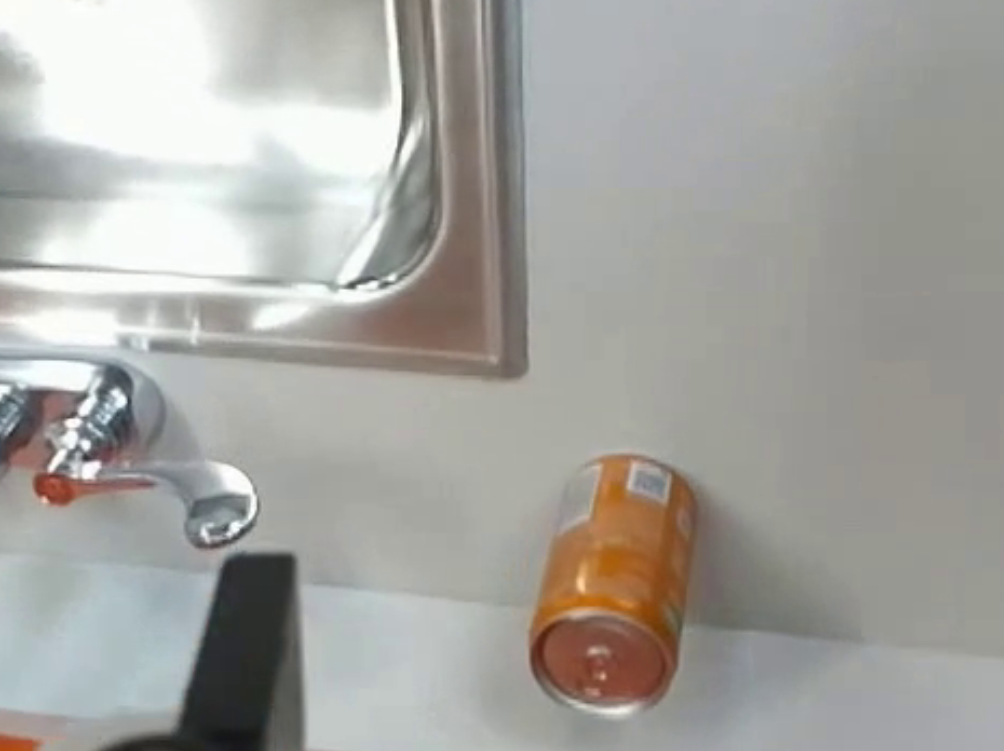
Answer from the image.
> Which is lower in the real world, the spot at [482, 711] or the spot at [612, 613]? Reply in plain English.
It's the spot at [482, 711].
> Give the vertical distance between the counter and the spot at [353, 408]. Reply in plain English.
It's 0.0 cm up.
